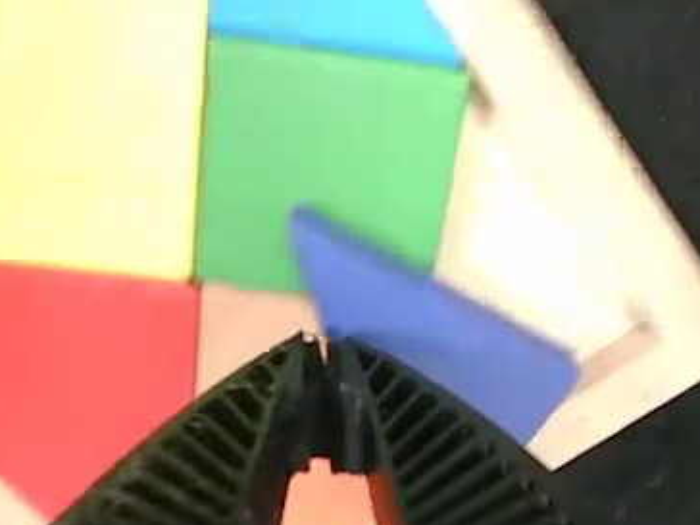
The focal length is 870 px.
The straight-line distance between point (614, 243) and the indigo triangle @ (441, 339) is 1.2 inches.
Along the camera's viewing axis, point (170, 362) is 5.6 inches out.
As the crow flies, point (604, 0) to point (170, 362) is 3.4 inches.
